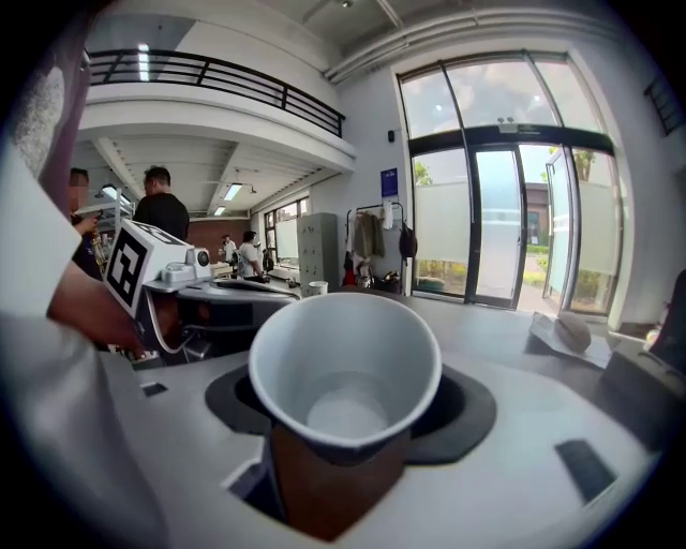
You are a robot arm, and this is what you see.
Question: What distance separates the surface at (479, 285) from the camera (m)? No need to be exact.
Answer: 2.05 m

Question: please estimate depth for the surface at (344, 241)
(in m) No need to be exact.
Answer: 3.24 m

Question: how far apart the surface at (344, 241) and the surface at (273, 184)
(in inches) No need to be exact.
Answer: 108 in

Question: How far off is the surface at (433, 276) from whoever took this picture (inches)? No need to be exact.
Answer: 100 in

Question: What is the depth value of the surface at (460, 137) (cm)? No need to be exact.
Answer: 175 cm

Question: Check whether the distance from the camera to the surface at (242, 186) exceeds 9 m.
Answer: nope

